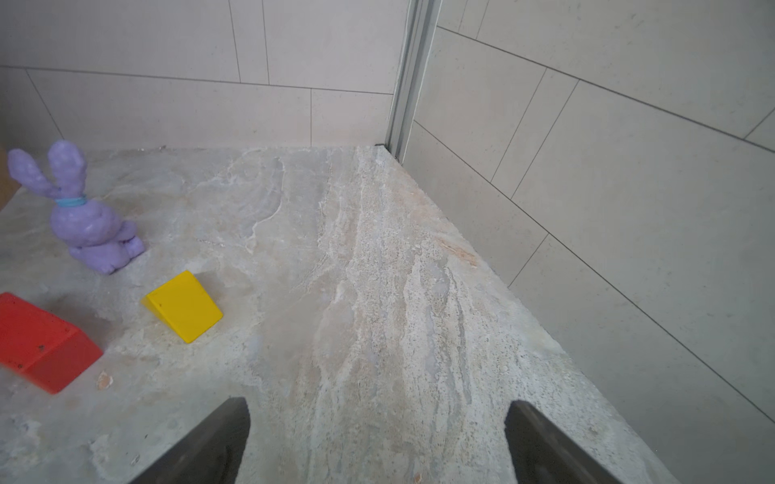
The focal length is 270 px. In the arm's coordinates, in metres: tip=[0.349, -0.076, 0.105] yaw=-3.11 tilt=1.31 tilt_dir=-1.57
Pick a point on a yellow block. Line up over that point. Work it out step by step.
Yellow block: at (184, 306)
Going straight down, the gripper lands at: (362, 479)
Error right in the picture ≈ -0.138 m
Error up in the picture ≈ 0.085 m
Picture right, in the arm's axes = (cos(yaw), sin(yaw)) = (cos(-3.11), sin(-3.11)) = (-1.000, -0.032)
Picture up, in the arm's axes = (-sin(yaw), cos(yaw)) = (0.032, -1.000)
Move = error right · picture right + error up · picture up = -0.138 · (-1.000, -0.032) + 0.085 · (0.032, -1.000) = (0.141, -0.081) m
New position = tip + move = (0.349, -0.076) + (0.141, -0.081) = (0.490, -0.157) m
Distance to move = √(0.141² + (-0.081)²) = 0.163 m
Lined up already (within 0.02 m)? 0.163 ≥ 0.02, so no
